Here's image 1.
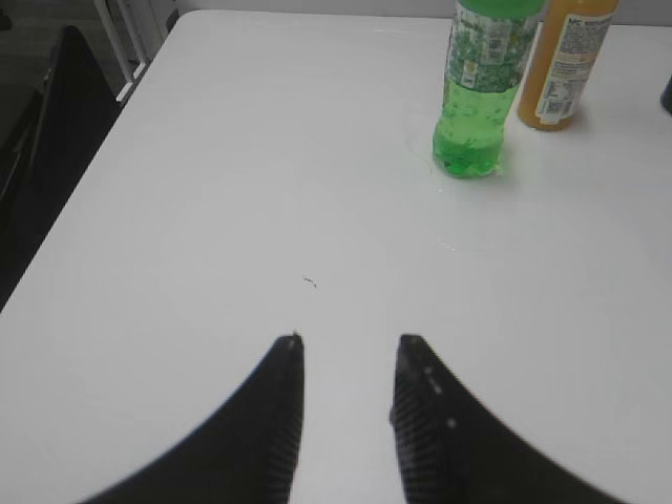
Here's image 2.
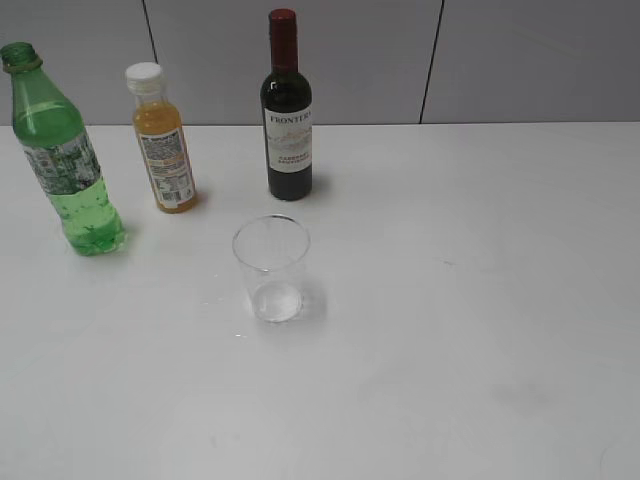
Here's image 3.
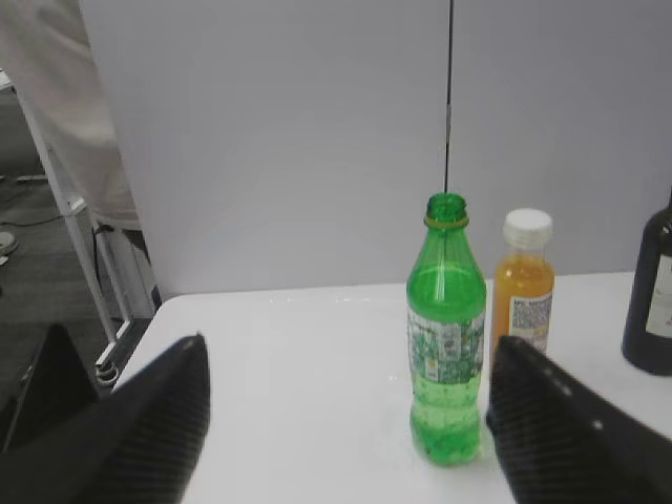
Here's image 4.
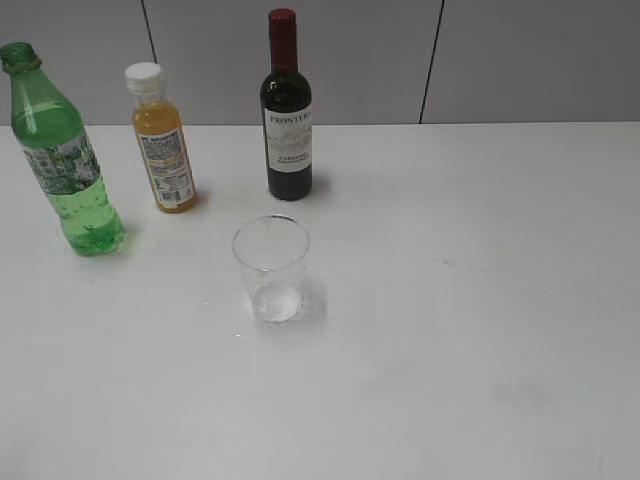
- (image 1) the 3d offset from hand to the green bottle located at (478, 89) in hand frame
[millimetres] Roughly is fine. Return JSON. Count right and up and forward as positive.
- {"right_mm": 100, "up_mm": 40, "forward_mm": 302}
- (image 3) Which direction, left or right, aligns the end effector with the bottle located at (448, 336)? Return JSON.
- {"estimate": "right"}
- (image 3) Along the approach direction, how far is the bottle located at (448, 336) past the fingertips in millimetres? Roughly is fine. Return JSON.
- {"estimate_mm": 233}
